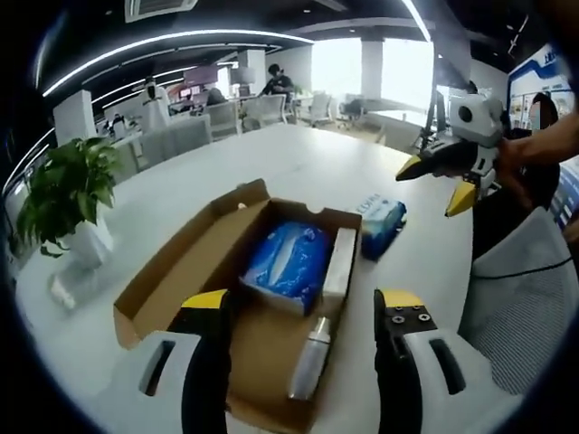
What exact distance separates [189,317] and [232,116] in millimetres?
2764

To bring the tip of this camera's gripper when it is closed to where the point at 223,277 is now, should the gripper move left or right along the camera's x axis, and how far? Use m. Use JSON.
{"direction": "left", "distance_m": 0.087}

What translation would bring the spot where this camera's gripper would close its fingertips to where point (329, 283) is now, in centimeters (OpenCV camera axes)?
(4.1, 3.7, 9.0)

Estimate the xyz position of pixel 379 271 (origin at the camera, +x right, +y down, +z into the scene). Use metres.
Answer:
(0.139, 0.105, 0.295)

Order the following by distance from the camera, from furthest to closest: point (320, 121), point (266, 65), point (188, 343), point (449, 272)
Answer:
point (266, 65), point (320, 121), point (449, 272), point (188, 343)

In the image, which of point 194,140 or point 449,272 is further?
point 194,140

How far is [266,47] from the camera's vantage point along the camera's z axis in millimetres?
4548

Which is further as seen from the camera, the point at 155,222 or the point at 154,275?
the point at 155,222

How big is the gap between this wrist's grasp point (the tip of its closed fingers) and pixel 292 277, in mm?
114

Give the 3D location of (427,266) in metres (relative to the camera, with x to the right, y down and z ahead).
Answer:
(0.245, 0.106, 0.291)

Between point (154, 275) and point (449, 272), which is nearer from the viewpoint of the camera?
point (154, 275)

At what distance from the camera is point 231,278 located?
223 millimetres

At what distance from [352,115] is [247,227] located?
15.183 feet

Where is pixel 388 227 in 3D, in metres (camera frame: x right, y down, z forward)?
(0.164, 0.031, 0.319)

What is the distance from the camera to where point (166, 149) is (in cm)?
86.0

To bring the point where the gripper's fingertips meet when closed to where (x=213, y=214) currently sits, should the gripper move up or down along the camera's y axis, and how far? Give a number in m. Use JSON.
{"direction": "up", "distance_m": 0.041}

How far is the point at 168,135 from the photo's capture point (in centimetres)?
82.4

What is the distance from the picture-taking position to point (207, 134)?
988 millimetres

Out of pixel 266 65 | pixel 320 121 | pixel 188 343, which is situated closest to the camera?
pixel 188 343

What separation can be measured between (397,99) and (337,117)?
1.597m

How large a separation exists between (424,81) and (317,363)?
16.536 feet

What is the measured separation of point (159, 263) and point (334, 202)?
40.0 centimetres

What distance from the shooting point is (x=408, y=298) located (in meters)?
0.083

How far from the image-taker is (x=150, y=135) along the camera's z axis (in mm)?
757

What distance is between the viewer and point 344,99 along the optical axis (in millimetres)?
4096

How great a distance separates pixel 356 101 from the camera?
3885mm

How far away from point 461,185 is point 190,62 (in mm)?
7080
